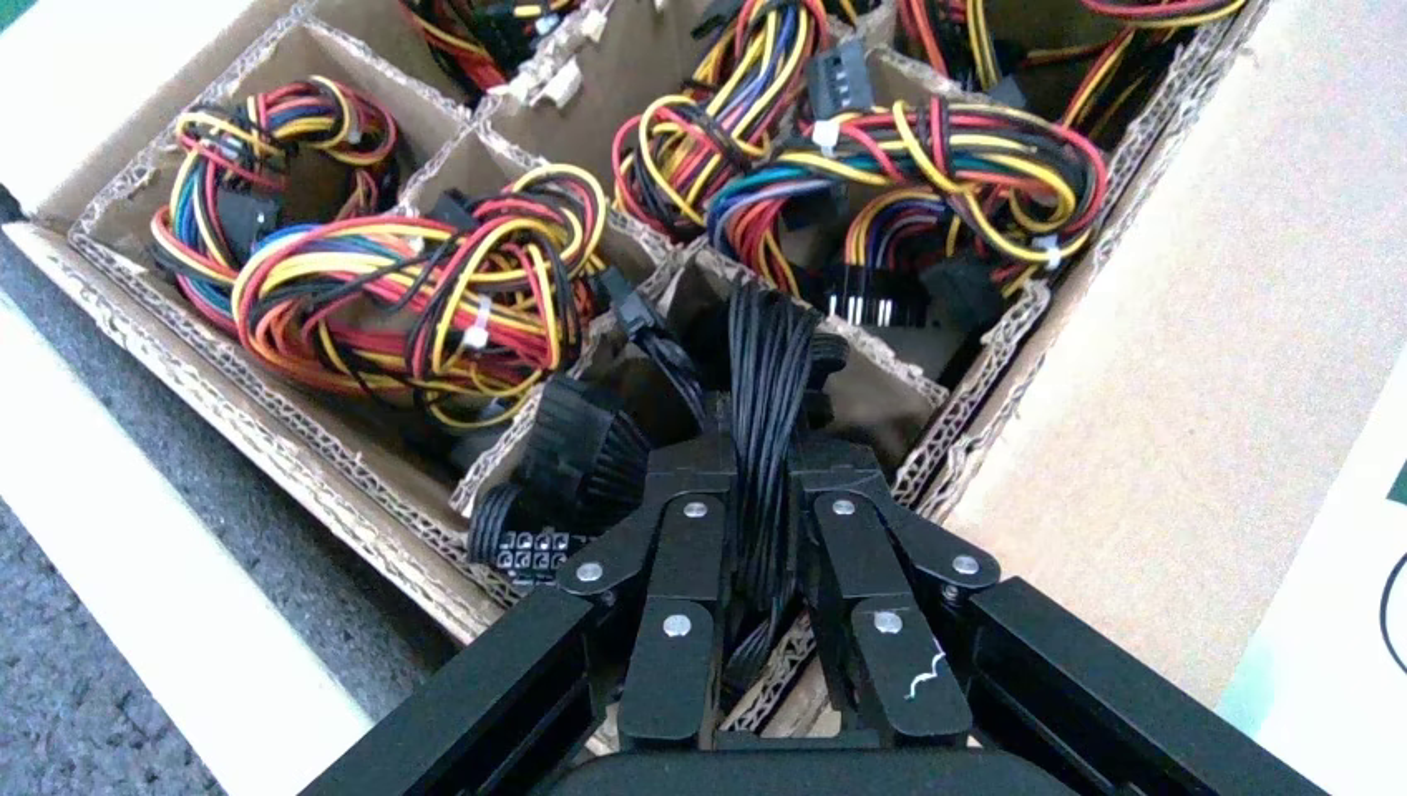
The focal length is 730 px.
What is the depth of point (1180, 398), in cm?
17.7
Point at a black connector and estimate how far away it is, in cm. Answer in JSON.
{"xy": [837, 73], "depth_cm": 19.3}
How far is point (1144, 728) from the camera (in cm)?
7.9
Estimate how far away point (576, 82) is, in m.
0.23
